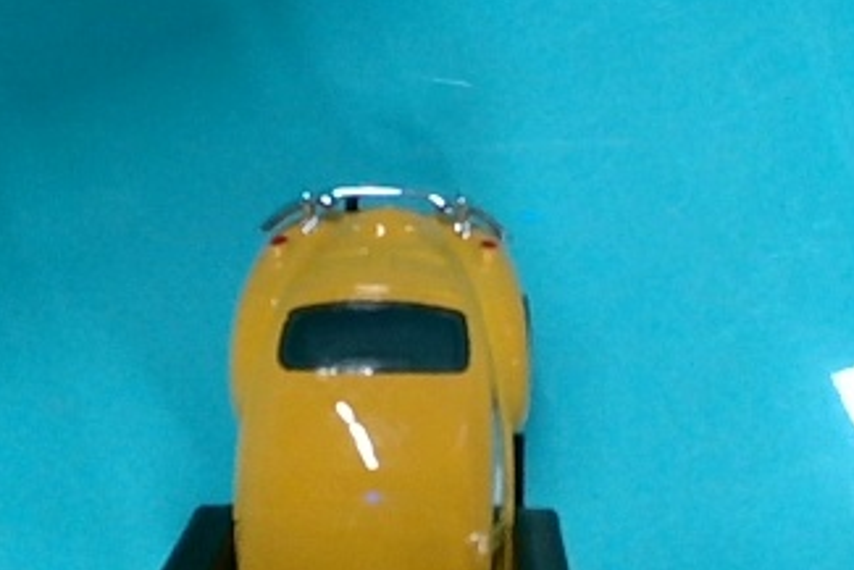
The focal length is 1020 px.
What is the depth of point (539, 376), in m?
0.20
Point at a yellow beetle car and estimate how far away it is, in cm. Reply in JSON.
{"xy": [379, 337], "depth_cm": 14.7}
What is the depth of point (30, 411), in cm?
20.9
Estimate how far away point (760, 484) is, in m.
0.20
